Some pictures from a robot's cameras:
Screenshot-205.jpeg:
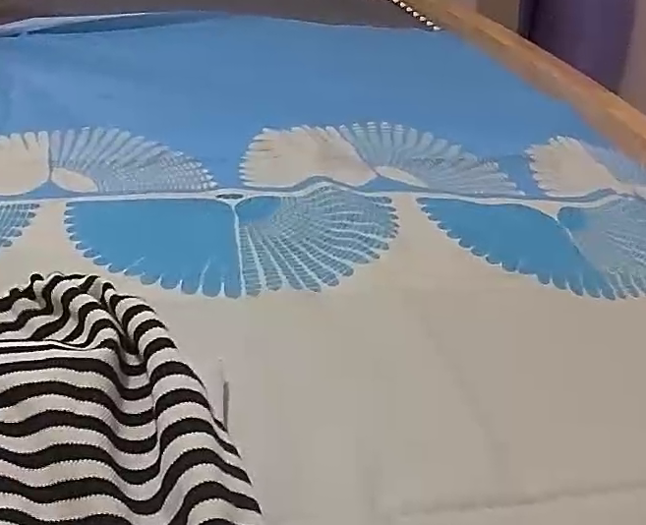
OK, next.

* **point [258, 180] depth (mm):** 655
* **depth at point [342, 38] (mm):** 1166
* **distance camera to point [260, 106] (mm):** 833
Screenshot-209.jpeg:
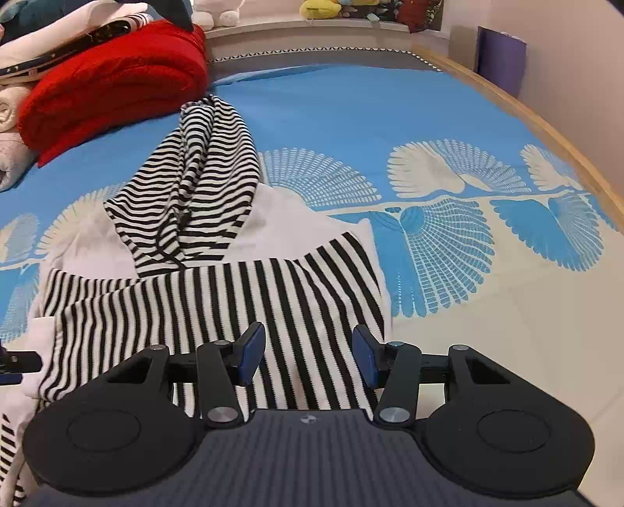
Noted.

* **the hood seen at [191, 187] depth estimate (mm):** 395
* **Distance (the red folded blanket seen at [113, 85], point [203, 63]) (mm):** 256
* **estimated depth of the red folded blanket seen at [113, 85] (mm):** 493
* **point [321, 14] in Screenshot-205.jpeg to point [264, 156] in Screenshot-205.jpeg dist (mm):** 716
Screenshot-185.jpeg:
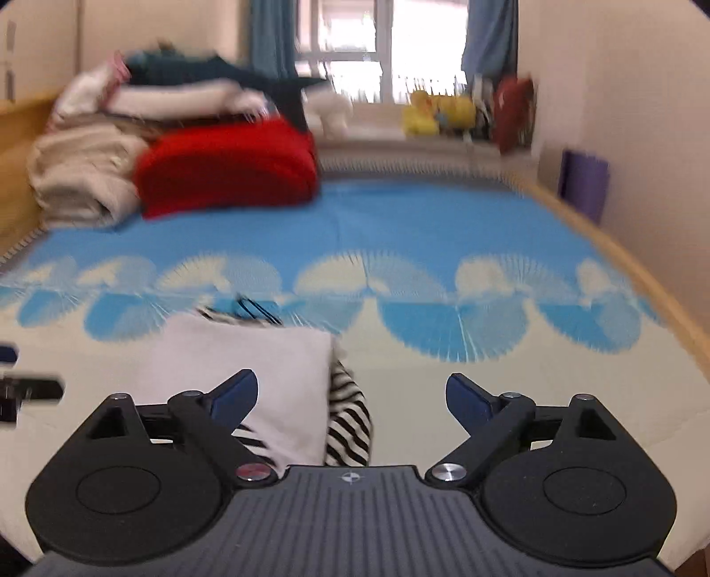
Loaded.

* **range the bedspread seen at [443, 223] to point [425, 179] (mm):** 479
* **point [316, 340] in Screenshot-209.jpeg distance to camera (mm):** 255
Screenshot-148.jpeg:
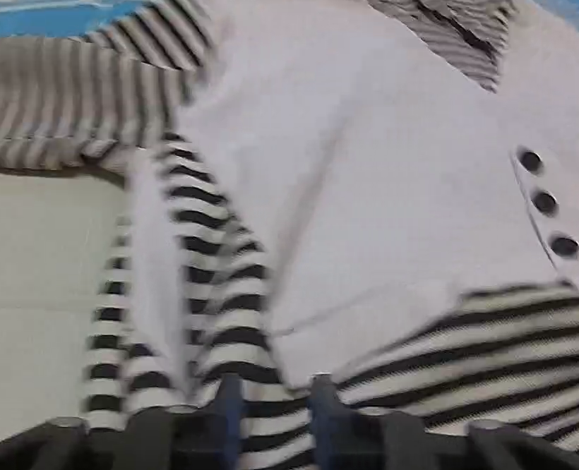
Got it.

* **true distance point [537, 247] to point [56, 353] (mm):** 267
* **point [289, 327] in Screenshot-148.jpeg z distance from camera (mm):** 241
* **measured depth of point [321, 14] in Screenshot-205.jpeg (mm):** 1320
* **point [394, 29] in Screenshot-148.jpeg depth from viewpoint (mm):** 431
